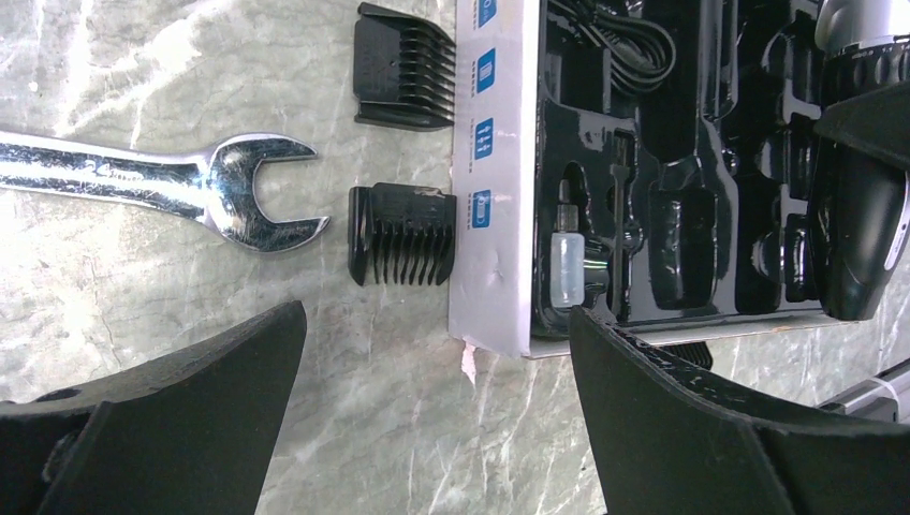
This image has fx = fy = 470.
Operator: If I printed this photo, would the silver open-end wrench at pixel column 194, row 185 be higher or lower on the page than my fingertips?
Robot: Higher.
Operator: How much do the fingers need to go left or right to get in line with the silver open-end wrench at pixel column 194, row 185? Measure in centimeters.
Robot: 9 centimeters left.
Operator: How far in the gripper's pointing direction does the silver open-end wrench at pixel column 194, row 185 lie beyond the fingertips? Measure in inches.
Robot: 2 inches.
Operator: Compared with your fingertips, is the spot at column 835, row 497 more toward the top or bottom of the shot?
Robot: Bottom.
